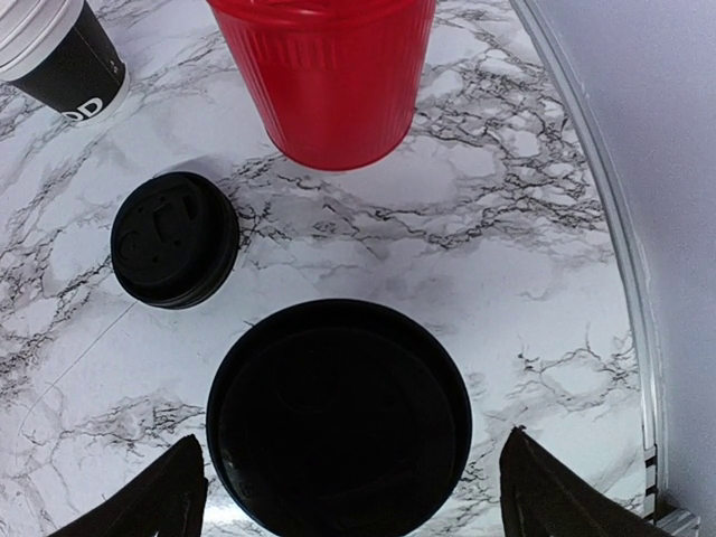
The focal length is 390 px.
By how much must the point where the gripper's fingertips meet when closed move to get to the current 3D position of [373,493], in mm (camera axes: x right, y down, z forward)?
(6, 17, 9)

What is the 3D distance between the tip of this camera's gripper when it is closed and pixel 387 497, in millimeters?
23

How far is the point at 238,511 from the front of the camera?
21.1 cm

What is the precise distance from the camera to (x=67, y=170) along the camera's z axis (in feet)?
0.833

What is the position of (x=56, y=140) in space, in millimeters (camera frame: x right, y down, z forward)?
(-256, -110, 260)

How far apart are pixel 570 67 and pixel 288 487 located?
0.362 meters

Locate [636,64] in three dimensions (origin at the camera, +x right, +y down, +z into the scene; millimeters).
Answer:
(224, -157, 215)

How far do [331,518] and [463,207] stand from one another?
0.196m

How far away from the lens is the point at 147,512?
0.061 meters

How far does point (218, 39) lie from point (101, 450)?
331 millimetres

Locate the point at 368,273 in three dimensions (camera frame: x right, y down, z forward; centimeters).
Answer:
(1.2, 0.5, 23.4)

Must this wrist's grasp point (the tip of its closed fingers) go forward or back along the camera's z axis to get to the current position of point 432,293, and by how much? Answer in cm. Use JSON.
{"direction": "forward", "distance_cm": 13.8}

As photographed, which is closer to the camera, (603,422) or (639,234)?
(603,422)

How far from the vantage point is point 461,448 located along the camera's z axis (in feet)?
0.333

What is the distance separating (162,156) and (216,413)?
0.212m

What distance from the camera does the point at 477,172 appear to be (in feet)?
0.798

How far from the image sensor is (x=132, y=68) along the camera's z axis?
268 mm

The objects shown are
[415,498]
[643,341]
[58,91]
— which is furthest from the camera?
[643,341]

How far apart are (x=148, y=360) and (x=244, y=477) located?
15.8 centimetres

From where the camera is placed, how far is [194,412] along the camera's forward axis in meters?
0.222

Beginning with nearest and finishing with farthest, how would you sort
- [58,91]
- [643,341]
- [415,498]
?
[415,498] < [58,91] < [643,341]

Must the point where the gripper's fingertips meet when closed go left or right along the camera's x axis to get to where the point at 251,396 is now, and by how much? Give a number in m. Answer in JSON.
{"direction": "left", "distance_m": 0.030}

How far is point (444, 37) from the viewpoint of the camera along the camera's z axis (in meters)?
0.263

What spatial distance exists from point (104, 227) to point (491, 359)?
0.282 metres

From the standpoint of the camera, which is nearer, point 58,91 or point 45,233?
point 58,91

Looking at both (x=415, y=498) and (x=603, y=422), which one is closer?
(x=415, y=498)

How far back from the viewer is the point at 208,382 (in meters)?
0.226
